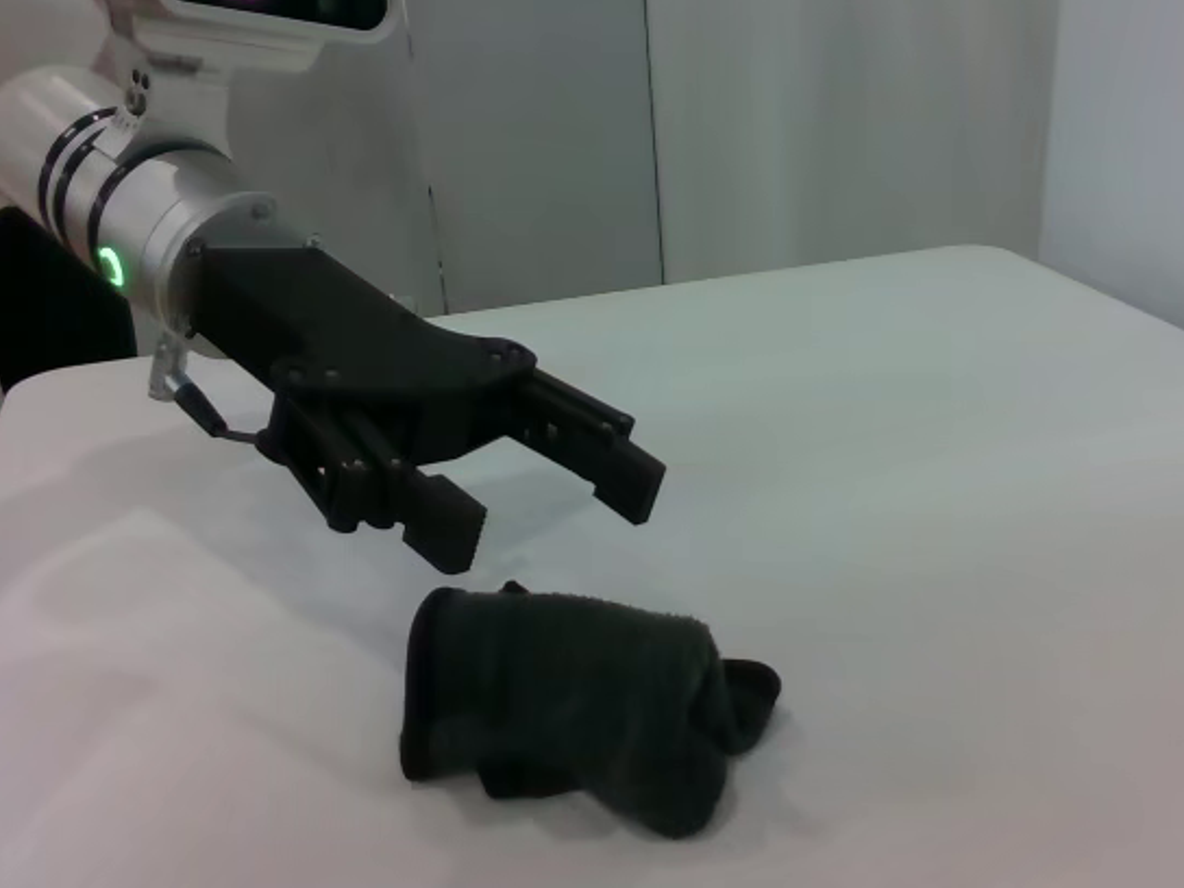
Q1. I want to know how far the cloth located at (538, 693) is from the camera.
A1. About 36.8 cm

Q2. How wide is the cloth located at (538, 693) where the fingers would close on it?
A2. About 5.2 cm

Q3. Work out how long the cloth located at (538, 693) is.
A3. About 10.3 cm

